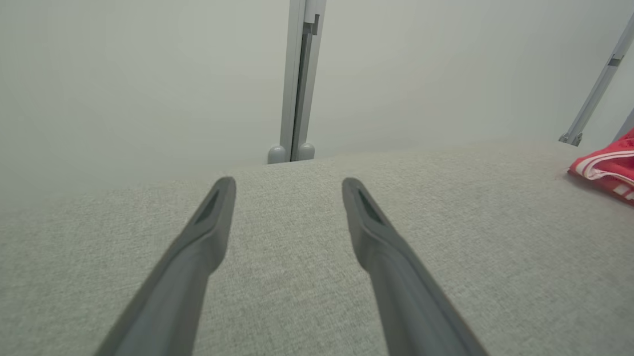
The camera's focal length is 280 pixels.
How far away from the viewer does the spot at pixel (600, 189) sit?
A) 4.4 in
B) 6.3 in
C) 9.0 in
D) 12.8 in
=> D
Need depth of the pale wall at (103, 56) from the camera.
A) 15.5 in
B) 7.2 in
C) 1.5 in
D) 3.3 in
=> A
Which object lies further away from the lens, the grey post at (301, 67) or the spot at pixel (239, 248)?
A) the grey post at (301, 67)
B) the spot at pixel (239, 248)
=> A
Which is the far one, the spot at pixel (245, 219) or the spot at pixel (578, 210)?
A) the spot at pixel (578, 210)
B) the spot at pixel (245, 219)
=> A
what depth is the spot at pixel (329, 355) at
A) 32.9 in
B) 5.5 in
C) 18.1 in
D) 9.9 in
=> B
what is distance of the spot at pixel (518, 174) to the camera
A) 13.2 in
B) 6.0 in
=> A
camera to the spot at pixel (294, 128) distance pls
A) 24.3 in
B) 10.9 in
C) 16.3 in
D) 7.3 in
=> A
